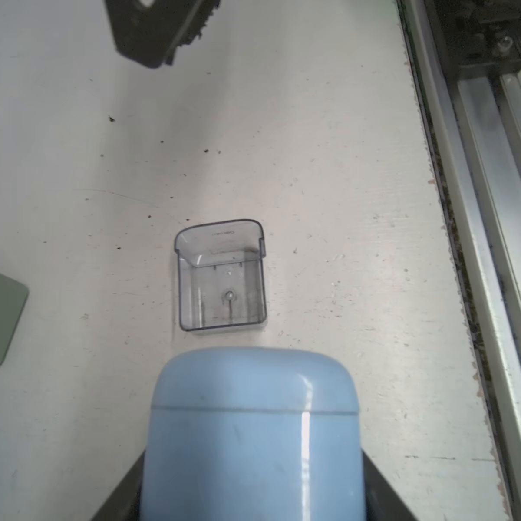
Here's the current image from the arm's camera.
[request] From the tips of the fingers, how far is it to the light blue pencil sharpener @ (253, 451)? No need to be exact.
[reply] 0.04 meters
